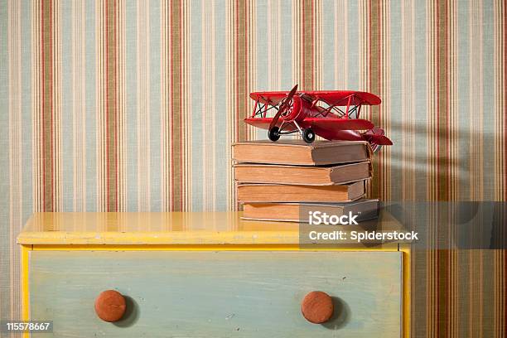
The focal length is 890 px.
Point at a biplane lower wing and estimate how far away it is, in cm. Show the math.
Position in the image: (316, 124)
Edges: (244, 121), (372, 124)
Size in pixels = √((372 - 244)² + (124 - 121)²) = 128 px
True size ≈ 21.6 cm
Depth = focal length × true size / size in pixels = 890 × 21.6 / 128 = 150.2 cm
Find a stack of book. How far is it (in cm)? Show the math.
Position in the image: (302, 178)
Edges: (234, 176), (369, 178)
Size in pixels = √((369 - 234)² + (178 - 176)²) = 135 px
True size ≈ 22.5 cm
Depth = focal length × true size / size in pixels = 890 × 22.5 / 135 = 148.3 cm
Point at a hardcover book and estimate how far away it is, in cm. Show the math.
Position in the image: (301, 152)
Edges: (234, 152), (369, 152)
Size in pixels = 369 - 234 = 135 px
True size ≈ 22.7 cm
Depth = focal length × true size / size in pixels = 890 × 22.7 / 135 = 149.7 cm
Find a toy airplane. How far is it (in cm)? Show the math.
Position in the image: (317, 116)
Edges: (254, 108), (382, 129)
Size in pixels = √((382 - 254)² + (129 - 108)²) = 130 px
True size ≈ 22.3 cm
Depth = focal length × true size / size in pixels = 890 × 22.3 / 130 = 152.7 cm
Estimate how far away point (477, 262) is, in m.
1.79
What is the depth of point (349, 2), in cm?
176.2
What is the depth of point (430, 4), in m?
1.76
